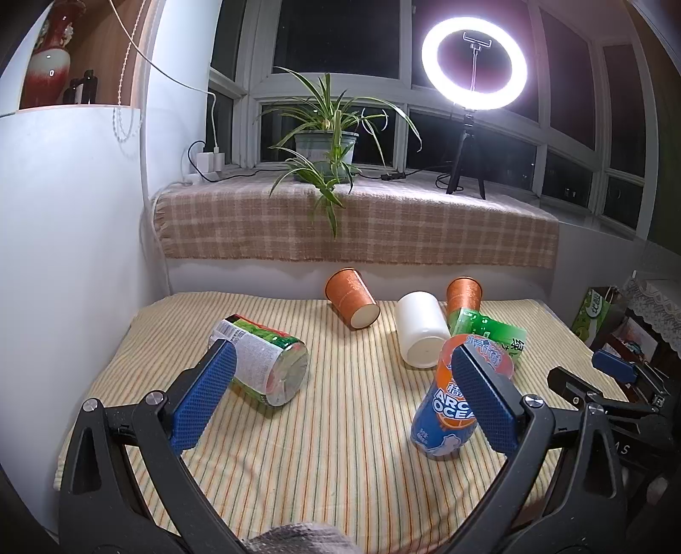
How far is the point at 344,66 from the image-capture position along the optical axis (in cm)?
93.8

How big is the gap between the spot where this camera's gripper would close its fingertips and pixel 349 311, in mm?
262

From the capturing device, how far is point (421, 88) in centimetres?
97.2

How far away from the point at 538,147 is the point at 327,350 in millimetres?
1630

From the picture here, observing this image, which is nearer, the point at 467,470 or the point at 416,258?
the point at 467,470

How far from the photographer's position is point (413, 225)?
0.47 meters

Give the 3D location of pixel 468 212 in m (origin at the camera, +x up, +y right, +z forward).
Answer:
(0.113, 0.249, 0.463)

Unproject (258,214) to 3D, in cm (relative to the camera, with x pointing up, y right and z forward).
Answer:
(9.9, -14.9, 45.1)

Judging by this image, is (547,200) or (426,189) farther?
(547,200)

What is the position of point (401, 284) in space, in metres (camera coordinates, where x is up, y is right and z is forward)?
(-0.031, 0.122, 0.524)

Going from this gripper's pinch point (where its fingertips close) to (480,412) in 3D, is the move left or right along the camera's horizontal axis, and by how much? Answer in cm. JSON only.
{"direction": "right", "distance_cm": 5.1}

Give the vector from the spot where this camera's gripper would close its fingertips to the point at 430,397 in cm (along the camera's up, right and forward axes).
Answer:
(-7.4, 7.5, 6.4)

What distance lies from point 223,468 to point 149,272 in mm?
450

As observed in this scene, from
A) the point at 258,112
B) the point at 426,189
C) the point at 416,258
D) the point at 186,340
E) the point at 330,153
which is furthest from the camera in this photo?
the point at 258,112

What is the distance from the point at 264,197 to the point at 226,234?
0.341 ft

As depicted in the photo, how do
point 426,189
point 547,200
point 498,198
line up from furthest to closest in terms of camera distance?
point 547,200, point 498,198, point 426,189

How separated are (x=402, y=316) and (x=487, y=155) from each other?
1.25 metres

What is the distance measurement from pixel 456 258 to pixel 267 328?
1.315ft

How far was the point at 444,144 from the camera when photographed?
112.5 centimetres

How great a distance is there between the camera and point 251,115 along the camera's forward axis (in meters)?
0.98

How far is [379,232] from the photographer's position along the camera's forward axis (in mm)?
474

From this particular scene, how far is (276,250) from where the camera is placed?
48.1 centimetres

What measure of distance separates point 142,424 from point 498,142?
5.174ft

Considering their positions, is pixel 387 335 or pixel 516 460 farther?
pixel 387 335

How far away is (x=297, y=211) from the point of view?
0.45 m

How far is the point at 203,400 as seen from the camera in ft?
0.24

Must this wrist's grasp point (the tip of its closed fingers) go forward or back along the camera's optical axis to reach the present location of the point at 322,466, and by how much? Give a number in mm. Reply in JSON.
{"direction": "forward", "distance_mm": 71}
